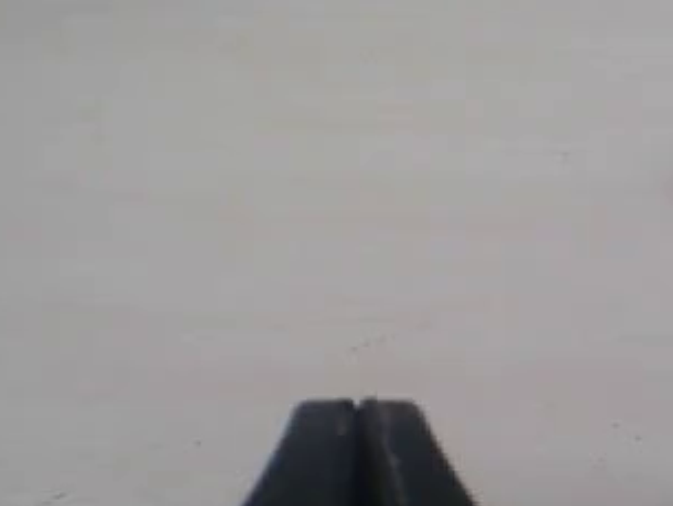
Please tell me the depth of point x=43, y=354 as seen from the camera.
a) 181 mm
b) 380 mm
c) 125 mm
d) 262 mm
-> b) 380 mm
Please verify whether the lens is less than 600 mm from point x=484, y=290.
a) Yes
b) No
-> a) Yes
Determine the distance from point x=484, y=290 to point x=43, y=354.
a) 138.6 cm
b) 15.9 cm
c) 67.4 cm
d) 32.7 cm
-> b) 15.9 cm
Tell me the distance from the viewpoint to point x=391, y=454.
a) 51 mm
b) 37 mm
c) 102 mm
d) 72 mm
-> c) 102 mm
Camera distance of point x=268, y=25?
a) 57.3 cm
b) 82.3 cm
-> a) 57.3 cm
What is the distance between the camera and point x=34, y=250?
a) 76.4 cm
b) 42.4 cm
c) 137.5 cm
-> b) 42.4 cm
